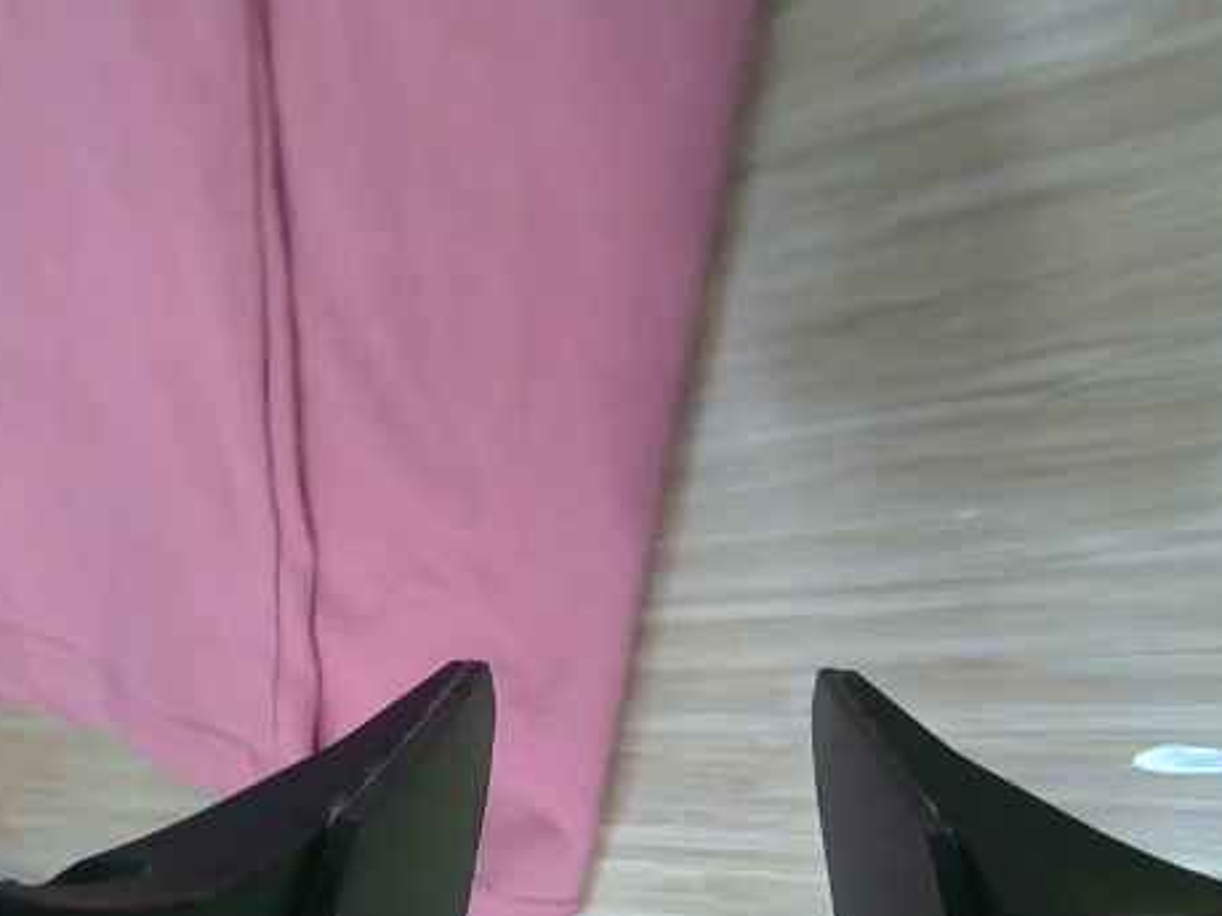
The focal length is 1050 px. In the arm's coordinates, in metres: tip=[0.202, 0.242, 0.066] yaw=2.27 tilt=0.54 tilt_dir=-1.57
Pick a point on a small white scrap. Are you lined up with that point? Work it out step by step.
Small white scrap: at (1180, 760)
Spot straight below the gripper: (780, 527)
Offset right in the picture ~ 0.076 m
Offset up in the picture ~ -0.031 m
Picture right, in the arm's axes = (cos(yaw), sin(yaw)) = (cos(2.27), sin(2.27)) = (-0.644, 0.765)
Picture up, in the arm's axes = (-sin(yaw), cos(yaw)) = (-0.765, -0.644)
Move = offset right * picture right + offset up * picture up = 0.076 * (-0.644, 0.765) + (-0.031) * (-0.765, -0.644) = (-0.025, 0.078) m
Goal = tip + move = (0.202, 0.242) + (-0.025, 0.078) = (0.177, 0.320) m
Distance to move = sqrt((-0.025)**2 + 0.078**2) = 0.082 m
Lined up (within 0.02 m)? 0.082 >= 0.02, so no
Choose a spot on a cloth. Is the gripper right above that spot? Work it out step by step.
Cloth: at (264, 264)
Spot straight below the gripper: (780, 527)
Offset right in the picture ~ -0.112 m
Offset up in the picture ~ 0.036 m
Picture right, in the arm's axes = (cos(yaw), sin(yaw)) = (cos(2.27), sin(2.27)) = (-0.644, 0.765)
Picture up, in the arm's axes = (-sin(yaw), cos(yaw)) = (-0.765, -0.644)
Move = offset right * picture right + offset up * picture up = -0.112 * (-0.644, 0.765) + 0.036 * (-0.765, -0.644) = (0.045, -0.109) m
Goal = tip + move = (0.202, 0.242) + (0.045, -0.109) = (0.247, 0.133) m
Distance to move = sqrt(0.045**2 + (-0.109)**2) = 0.118 m
Lined up (within 0.02 m)? 0.118 >= 0.02, so no
